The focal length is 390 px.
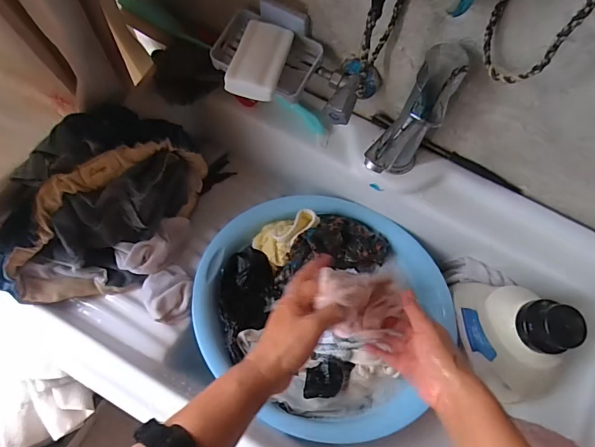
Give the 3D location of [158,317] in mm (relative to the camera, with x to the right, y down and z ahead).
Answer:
(-194, 131, 551)

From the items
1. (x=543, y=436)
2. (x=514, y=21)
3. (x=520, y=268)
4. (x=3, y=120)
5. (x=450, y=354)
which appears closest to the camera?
(x=514, y=21)

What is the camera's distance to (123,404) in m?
0.489

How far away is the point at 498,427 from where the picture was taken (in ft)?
1.199

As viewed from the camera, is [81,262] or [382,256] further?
[382,256]

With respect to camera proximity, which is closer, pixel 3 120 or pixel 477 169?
pixel 3 120

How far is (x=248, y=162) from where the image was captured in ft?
2.386

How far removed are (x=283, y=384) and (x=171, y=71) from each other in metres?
0.471

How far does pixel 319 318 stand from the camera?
391mm

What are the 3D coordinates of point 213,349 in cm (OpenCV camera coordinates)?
(-12.3, 18.6, 58.1)

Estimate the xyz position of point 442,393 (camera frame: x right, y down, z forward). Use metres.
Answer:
(0.148, 0.173, 0.404)

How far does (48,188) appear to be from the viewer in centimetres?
49.2

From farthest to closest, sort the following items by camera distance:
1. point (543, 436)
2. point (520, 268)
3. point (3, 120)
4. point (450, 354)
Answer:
point (520, 268) → point (543, 436) → point (3, 120) → point (450, 354)

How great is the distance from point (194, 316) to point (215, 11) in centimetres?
43.4

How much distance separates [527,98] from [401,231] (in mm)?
270

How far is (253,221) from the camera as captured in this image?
0.642 m

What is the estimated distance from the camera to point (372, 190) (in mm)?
589

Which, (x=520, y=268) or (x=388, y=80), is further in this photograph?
(x=520, y=268)

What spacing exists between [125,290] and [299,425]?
0.318m

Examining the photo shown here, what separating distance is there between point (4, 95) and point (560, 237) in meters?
0.742

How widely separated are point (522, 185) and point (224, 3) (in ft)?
1.565

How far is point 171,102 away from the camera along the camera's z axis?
577 millimetres

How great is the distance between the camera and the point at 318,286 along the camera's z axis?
433 mm
